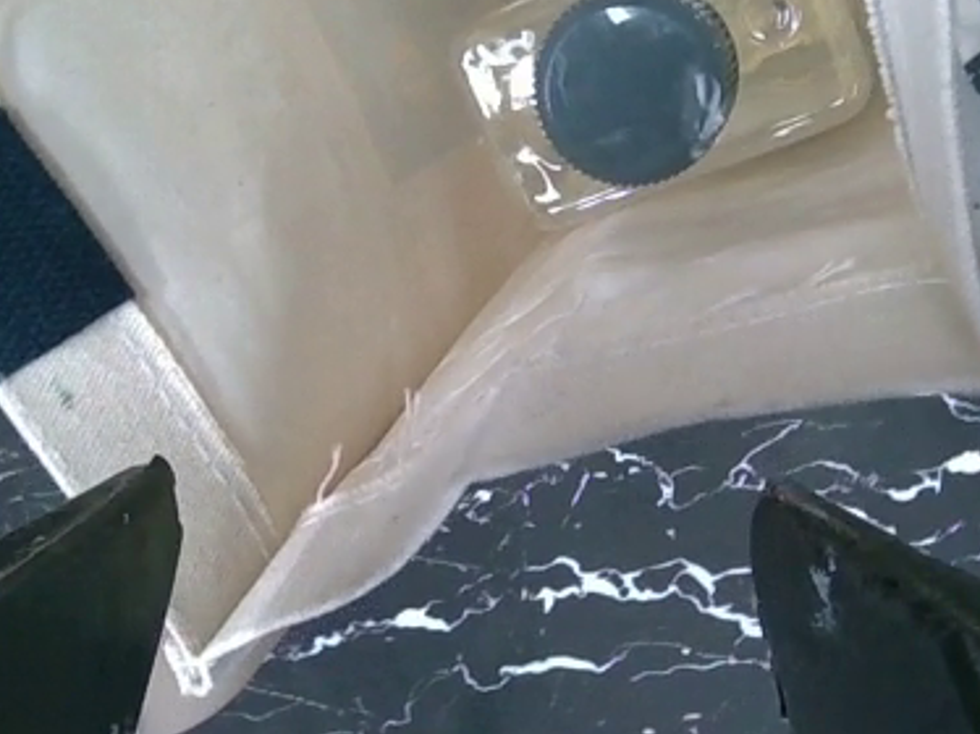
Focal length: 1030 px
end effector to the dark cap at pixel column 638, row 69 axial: 7.3 centimeters
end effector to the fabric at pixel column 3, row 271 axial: 3.8 centimeters
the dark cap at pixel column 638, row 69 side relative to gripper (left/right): right
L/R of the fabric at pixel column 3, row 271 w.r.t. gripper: left
